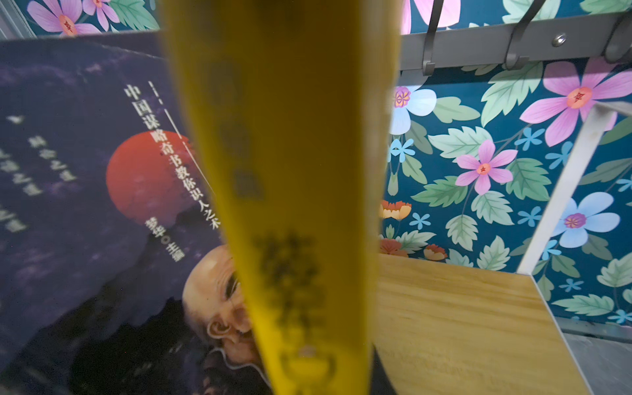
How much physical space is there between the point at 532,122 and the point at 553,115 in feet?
0.065

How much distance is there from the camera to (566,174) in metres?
0.165

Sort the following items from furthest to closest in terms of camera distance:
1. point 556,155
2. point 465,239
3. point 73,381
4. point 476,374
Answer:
point 465,239 > point 556,155 > point 476,374 > point 73,381

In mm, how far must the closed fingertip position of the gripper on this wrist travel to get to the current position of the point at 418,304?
138

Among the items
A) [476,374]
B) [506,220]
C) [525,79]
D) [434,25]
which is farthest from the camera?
[506,220]

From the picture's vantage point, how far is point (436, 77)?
0.268 metres

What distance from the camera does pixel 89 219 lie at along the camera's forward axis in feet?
0.268

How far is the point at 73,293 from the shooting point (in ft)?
0.254

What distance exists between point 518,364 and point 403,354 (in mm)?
78

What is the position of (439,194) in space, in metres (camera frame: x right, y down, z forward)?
(0.174, 0.003, 0.341)

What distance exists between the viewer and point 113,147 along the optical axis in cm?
8.7

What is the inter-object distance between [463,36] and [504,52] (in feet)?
0.134

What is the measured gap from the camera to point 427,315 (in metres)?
0.190

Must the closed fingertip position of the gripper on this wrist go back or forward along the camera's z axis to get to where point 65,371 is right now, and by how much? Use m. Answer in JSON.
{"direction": "back", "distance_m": 0.021}

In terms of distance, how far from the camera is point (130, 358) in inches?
3.45

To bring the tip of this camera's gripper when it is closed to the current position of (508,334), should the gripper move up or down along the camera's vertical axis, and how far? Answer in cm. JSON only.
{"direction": "down", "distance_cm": 5.3}

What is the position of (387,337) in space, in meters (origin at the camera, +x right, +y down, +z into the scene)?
(0.049, 0.109, 0.179)

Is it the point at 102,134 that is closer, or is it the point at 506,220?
the point at 102,134

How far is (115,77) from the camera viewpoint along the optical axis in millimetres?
88

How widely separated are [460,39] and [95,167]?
0.933 ft

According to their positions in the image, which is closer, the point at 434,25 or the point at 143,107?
the point at 143,107

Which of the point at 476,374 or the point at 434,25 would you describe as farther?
the point at 434,25

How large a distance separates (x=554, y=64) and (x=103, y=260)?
39.2 cm

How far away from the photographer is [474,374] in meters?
0.154

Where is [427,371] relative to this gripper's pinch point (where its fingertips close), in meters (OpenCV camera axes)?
(0.071, 0.069, 0.063)

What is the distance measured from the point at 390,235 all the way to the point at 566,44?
29.7 cm

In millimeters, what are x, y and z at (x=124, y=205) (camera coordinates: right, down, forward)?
(-82, 5, 90)
